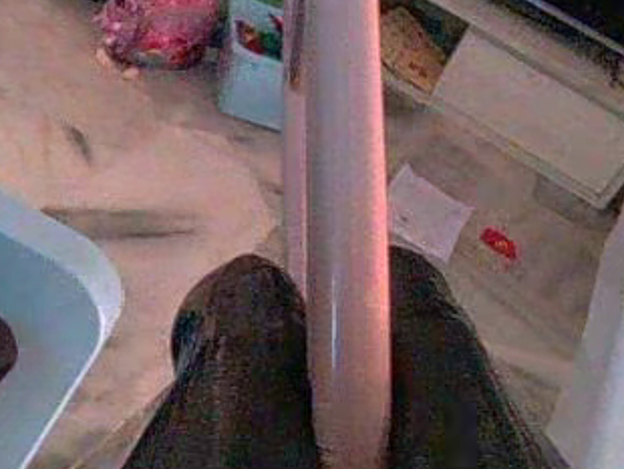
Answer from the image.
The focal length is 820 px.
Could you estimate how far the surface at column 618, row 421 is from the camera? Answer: 289 mm.
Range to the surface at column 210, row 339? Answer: 74 mm.
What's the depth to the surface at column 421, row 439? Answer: 65 mm.
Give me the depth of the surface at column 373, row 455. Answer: 67 mm.
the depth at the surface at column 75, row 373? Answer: 361 mm.
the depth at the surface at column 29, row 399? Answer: 368 mm.
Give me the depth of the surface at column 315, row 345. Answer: 71 mm.
